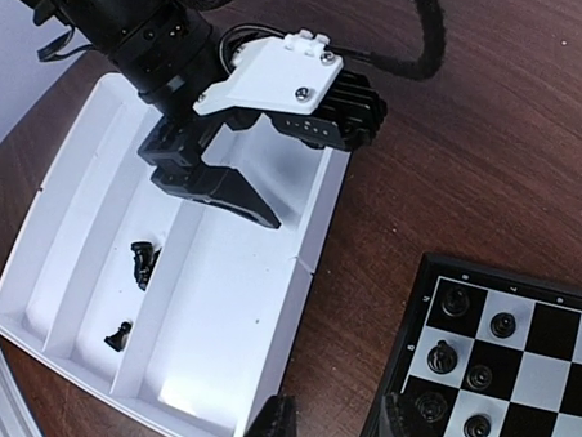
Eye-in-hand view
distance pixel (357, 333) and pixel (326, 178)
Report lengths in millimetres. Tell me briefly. My estimate is 105 mm.
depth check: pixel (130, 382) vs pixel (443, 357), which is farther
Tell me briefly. Pixel (130, 382), it's more distant.
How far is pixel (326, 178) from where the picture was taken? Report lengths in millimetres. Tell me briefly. About 292 mm from the camera.
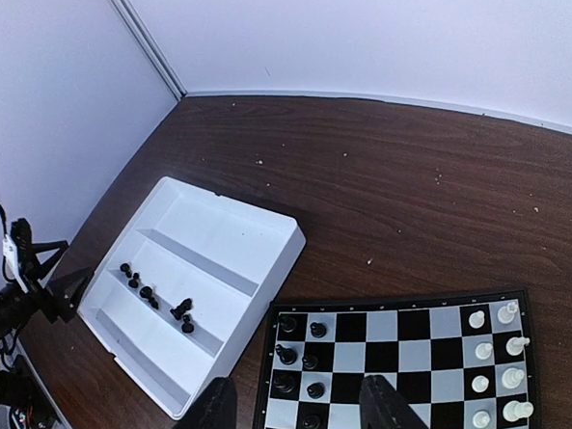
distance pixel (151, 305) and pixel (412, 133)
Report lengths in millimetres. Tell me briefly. My estimate is 454 mm.
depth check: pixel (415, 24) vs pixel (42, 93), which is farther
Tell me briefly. Pixel (42, 93), it's more distant.
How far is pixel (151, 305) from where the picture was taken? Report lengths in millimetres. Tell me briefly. About 424 mm from the camera.
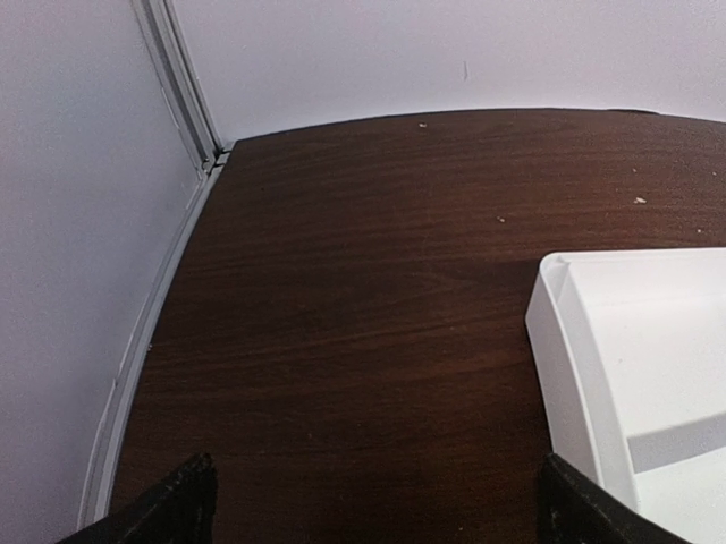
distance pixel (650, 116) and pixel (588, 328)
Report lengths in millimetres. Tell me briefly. My estimate is 399 mm.
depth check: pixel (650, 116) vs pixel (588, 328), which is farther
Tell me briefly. Pixel (650, 116), it's more distant.
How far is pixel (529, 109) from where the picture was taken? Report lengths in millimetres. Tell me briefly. About 364 mm from the camera.
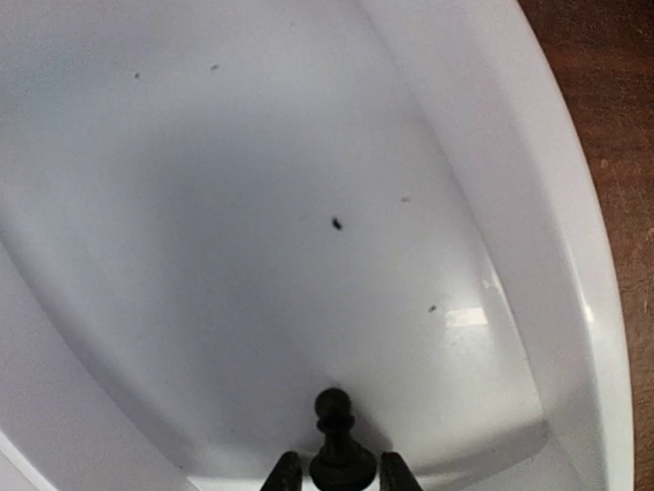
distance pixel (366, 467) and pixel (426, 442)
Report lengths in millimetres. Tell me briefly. My estimate is 18 mm.
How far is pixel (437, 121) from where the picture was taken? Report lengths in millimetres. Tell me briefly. About 62 mm from the camera.
